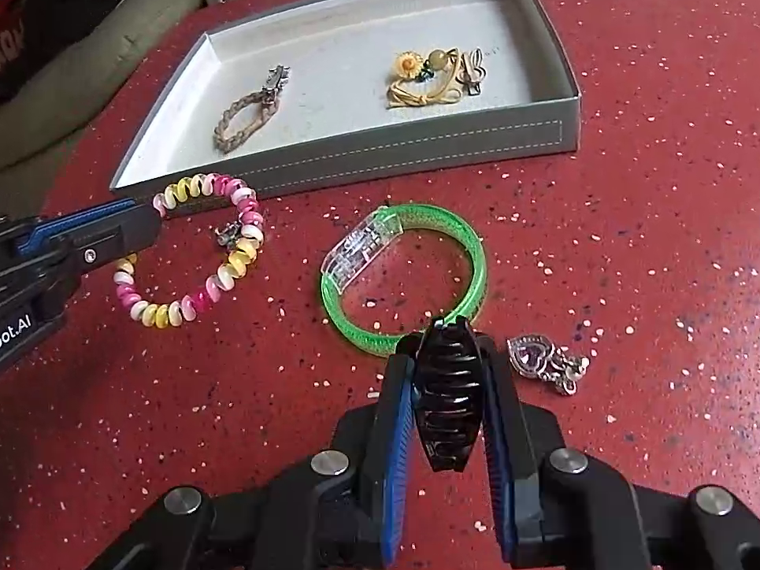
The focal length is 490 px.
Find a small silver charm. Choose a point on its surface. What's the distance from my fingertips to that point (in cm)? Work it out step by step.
Where the fingertips would meet: at (447, 382), depth ≈ 12.9 cm
Small silver charm: at (533, 356), depth ≈ 18.8 cm
Forward = object depth - fingertip depth = 18.8 - 12.9 = 5.9 cm
Right of the fingertips ≈ 3.5 cm
Down from the fingertips ≈ 0.6 cm
Total distance = √(forward² + right² + down²) = √(5.9² + 3.5² + 0.6²) = 6.9 cm
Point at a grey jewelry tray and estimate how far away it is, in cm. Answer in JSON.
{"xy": [336, 68], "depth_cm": 34.7}
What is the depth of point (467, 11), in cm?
37.3
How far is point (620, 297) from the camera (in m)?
0.202
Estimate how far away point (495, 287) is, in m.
0.216
